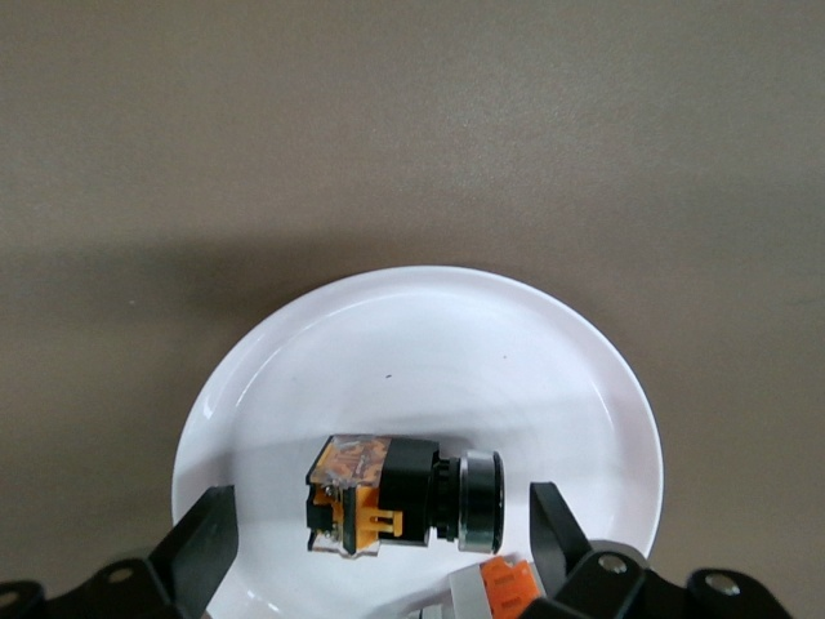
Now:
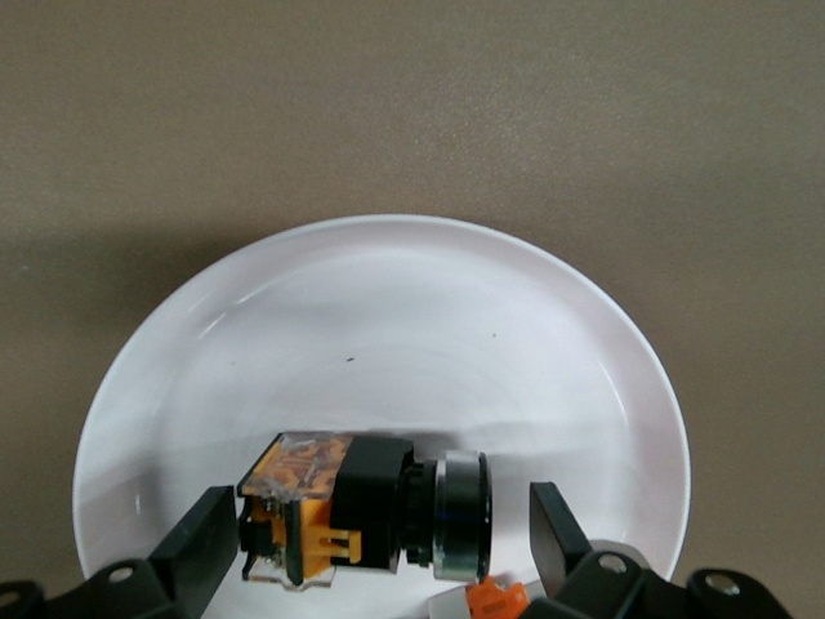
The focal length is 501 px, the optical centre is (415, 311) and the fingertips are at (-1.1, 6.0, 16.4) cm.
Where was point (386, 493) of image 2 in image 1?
[421, 482]
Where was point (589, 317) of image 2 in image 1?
[582, 344]
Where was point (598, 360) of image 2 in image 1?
[589, 378]
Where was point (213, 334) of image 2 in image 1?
[278, 357]
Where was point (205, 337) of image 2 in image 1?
[272, 359]
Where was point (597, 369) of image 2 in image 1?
[588, 385]
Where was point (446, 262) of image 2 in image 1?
[466, 300]
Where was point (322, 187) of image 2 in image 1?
[368, 238]
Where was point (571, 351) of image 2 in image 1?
[567, 371]
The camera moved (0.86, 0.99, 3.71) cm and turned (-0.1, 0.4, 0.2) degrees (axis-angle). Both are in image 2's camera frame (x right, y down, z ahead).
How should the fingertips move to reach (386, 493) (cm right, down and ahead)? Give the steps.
In image 1: (421, 482)
Lens distortion: small
Corrected for the turn = (421, 482) rotated by (0.1, -0.4, -0.2) degrees = (418, 481)
Disparity in x = 418 − 386 = 32 px
Pixels from centre = 418 − 415 = 3 px
Depth = (focal length × move right − pixels from centre × move ahead) / disparity = (501 × 0.86 − 3 × 3.71) / 32 = (430.86 − 11.13) / 32 = 419.73 / 32 = 13.1 cm
Right of the camera = (x − centre x) × depth / focal length = (386 − 415) × 13.1 / 501 = -0.8 cm
Down from the camera = (y − centre y) × depth / focal length = (493 − 311) × 13.1 / 501 = 4.8 cm
Offset = (right, down, depth) − fingertips = (-0.8, 4.8, 13.1) − (-1.1, 6.0, 16.4) = (0.3, -1.2, -3.3) cm
Between the fingers? maybe
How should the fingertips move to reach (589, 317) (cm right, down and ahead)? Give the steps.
In image 1: (582, 344)
Lens distortion: small
Corrected for the turn = (582, 344) rotated by (0.1, -0.4, -0.2) degrees = (578, 342)
Disparity in y = 342 − 317 = 25 px
Pixels from centre = 342 − 311 = 31 px
Depth = (focal length × move down − pixels from centre × move ahead) / disparity = (501 × 0.99 − 31 × 3.71) / 25 = (495.99 − 115.01) / 25 = 380.98 / 25 = 15.2 cm
Right of the camera = (x − centre x) × depth / focal length = (589 − 415) × 15.2 / 501 = 5.3 cm
Down from the camera = (y − centre y) × depth / focal length = (317 − 311) × 15.2 / 501 = 0.2 cm
Offset = (right, down, depth) − fingertips = (5.3, 0.2, 15.2) − (-1.1, 6.0, 16.4) = (6.4, -5.8, -1.2) cm
Between the fingers? no
